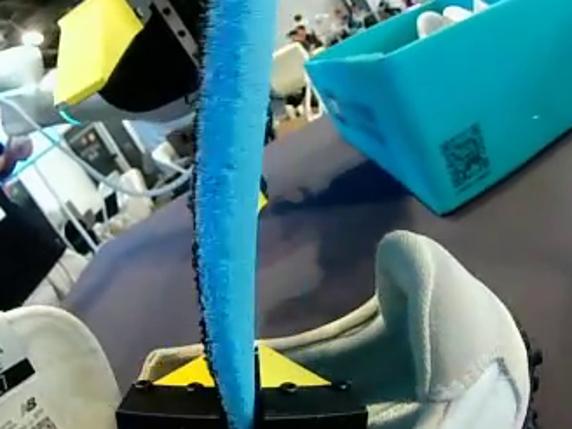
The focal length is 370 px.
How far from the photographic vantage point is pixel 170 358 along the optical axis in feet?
0.401

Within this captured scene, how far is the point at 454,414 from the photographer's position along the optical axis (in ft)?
0.243

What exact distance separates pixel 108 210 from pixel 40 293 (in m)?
2.727

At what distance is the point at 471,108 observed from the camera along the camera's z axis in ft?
0.848

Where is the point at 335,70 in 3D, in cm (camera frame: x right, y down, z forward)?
(5.7, -15.8, 38.1)

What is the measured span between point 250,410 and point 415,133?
0.245 meters

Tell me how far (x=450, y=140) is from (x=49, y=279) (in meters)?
1.049

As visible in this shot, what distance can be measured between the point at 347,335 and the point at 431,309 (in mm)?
49

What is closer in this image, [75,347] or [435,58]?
[75,347]

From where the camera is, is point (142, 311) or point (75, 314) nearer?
point (142, 311)

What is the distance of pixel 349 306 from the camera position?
0.268 meters

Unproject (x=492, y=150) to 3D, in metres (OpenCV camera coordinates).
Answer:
(0.177, -0.053, 0.275)

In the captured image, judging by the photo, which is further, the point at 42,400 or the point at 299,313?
the point at 299,313

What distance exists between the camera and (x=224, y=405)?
75mm

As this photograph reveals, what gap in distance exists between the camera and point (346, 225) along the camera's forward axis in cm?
37.0

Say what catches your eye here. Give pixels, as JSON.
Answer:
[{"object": "insole", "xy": [229, 133]}]

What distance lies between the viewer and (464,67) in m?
0.245

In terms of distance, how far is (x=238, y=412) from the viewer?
0.246 feet
